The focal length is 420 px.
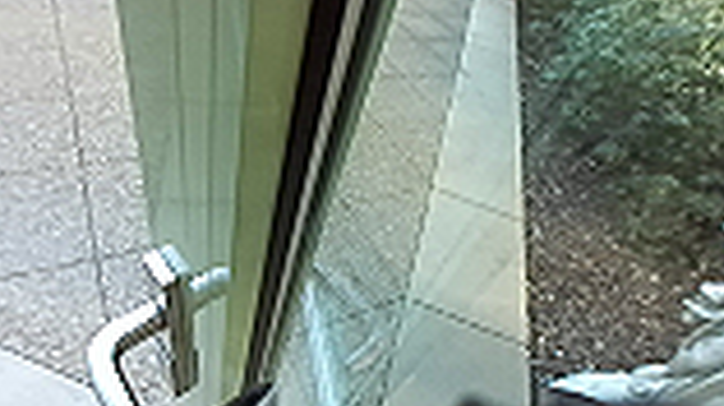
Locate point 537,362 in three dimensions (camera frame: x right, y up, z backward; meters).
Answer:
(0.587, -0.535, -1.407)

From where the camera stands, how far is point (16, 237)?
4.084ft

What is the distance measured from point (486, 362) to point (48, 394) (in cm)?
123.5

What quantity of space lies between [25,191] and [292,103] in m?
1.56

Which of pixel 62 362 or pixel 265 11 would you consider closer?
pixel 265 11

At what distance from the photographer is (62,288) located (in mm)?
1176

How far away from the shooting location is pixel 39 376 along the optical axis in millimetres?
1021

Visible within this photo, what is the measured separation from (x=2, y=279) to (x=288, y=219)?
1.33 meters

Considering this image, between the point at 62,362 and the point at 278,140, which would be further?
the point at 62,362

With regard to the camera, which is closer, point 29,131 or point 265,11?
point 265,11

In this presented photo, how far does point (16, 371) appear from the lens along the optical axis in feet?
3.33

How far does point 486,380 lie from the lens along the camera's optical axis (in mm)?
1333

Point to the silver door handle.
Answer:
(117, 348)

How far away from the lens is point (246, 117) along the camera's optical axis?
0.670 feet

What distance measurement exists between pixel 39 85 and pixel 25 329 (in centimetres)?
109.9

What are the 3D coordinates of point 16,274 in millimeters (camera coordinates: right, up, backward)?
(-994, -206, -1174)

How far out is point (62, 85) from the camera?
1.70m

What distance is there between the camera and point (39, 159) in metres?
1.45
